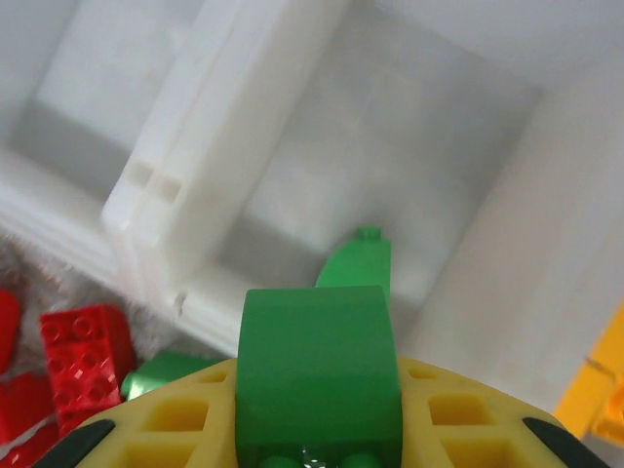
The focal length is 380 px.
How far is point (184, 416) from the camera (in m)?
0.071
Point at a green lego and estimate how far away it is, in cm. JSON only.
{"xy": [319, 390], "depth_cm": 7.6}
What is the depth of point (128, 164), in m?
0.111
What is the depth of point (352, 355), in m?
0.080
